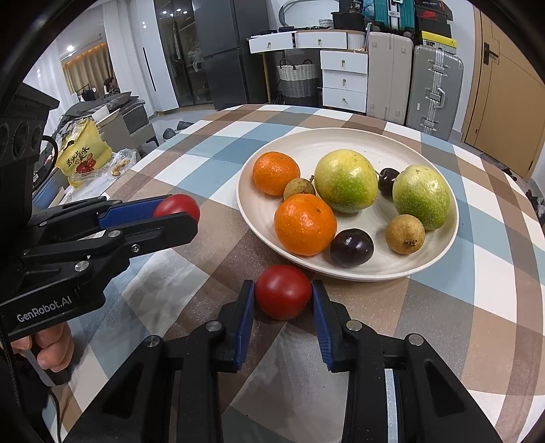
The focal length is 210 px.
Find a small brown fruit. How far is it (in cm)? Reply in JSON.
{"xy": [405, 232], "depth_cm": 12.2}
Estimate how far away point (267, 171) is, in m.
0.166
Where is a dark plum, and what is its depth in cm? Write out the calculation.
Position in the image: (351, 248)
Opposite edges: (346, 229), (356, 265)
Apparent size = sqrt((356 - 346)^2 + (265 - 229)^2) = 37 px
Actual size: about 2.3 cm
Distance = focal length * actual size / apparent size = 210 * 2.3 / 37 = 13.1 cm
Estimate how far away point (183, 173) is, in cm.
24.9
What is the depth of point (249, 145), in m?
0.273
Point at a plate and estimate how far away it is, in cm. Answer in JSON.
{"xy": [307, 147], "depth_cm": 22.7}
